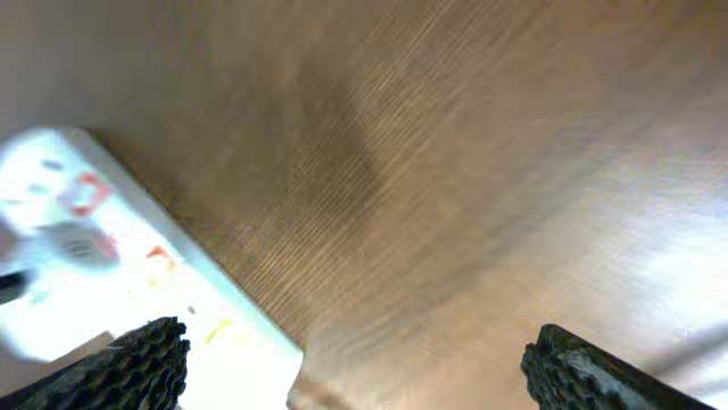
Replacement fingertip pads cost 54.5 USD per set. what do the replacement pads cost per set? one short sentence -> The replacement fingertip pads cost 54.5 USD per set.
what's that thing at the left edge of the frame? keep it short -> Blurry white board with coloured markings
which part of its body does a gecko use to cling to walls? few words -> Its toe pads
Could you estimate how far point (286, 365) is from the camera? (in mm) -> 198
Compare point (631, 195) with the spot near (115, 263): which one is closer to the camera? -> point (631, 195)
Checking: how far is the spot near (115, 263) from point (680, 175)? (in mm) -> 265
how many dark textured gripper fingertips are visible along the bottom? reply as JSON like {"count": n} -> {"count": 2}
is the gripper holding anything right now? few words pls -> No, nothing between the fingers
